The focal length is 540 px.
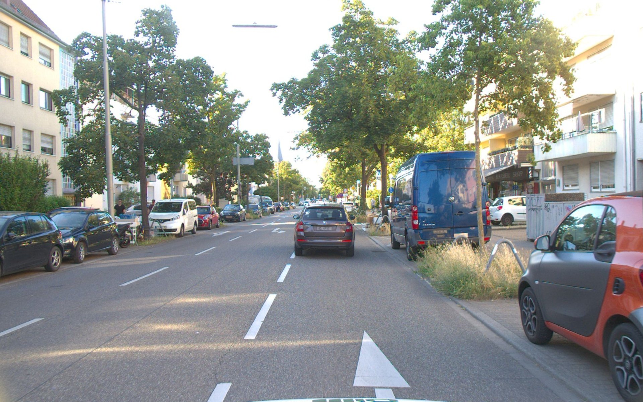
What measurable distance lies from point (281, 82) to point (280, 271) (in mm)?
16419

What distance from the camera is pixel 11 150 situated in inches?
1220

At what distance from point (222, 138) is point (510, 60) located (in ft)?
97.0

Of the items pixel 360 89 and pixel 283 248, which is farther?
pixel 360 89

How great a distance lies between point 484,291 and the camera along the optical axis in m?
8.61

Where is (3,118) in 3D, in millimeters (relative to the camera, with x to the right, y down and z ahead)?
(-18101, -4216, 30236)

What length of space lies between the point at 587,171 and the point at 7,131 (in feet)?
107

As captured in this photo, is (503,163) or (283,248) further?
(503,163)

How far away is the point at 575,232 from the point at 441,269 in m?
4.39

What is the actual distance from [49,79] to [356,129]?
22.9 m

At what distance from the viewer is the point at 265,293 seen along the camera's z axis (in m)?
9.13

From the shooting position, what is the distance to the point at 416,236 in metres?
13.3

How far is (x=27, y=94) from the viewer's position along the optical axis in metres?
33.6

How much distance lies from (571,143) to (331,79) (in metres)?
13.0

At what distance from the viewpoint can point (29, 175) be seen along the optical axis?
64.0 feet

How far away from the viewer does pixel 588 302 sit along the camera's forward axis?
474cm

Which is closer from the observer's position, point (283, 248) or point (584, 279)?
point (584, 279)

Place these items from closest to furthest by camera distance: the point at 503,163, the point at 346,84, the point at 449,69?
the point at 449,69
the point at 346,84
the point at 503,163

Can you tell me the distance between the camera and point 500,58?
30.8 feet

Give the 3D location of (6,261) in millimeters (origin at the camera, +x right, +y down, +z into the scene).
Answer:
(-6925, 1307, 11680)

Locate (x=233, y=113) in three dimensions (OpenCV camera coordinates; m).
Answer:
(-6.32, -5.43, 36.64)

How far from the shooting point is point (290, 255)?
15718 millimetres

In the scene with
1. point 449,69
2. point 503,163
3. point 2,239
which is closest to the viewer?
point 449,69
